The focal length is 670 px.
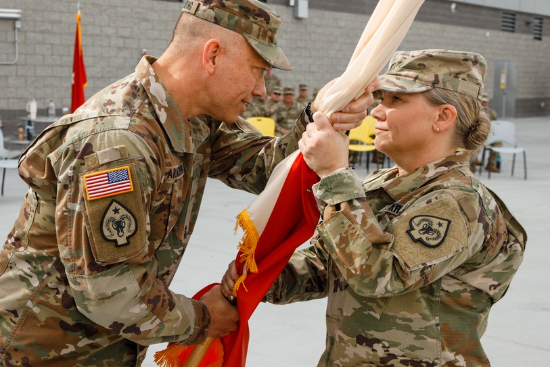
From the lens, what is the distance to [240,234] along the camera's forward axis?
671 cm

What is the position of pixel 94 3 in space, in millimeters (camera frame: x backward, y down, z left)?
(-13053, -3535, 3547)

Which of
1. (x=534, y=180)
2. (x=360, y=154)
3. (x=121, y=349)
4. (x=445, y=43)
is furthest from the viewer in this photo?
(x=445, y=43)

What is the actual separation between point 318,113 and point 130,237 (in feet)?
2.08

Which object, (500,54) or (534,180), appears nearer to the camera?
(534,180)

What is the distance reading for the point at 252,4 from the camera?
1.80 m

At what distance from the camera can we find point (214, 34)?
70.9 inches

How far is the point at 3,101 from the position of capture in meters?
12.1

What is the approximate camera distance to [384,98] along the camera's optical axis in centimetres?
198

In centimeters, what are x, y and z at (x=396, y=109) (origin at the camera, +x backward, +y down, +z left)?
(-195, -22, -36)

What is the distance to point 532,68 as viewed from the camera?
1052 inches

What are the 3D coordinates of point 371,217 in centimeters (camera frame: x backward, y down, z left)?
(-173, 9, -25)

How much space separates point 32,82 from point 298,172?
37.7 feet

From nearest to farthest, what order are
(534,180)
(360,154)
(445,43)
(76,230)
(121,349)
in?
1. (76,230)
2. (121,349)
3. (534,180)
4. (360,154)
5. (445,43)

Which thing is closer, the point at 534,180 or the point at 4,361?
the point at 4,361

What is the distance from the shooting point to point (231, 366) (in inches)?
81.7

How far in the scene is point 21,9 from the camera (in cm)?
1204

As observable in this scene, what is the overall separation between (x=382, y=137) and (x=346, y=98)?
0.68 ft

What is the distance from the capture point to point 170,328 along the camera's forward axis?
173cm

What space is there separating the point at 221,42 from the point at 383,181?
0.66 m

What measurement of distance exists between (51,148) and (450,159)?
112 centimetres

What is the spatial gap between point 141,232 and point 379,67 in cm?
79

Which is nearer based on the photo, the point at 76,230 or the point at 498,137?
the point at 76,230
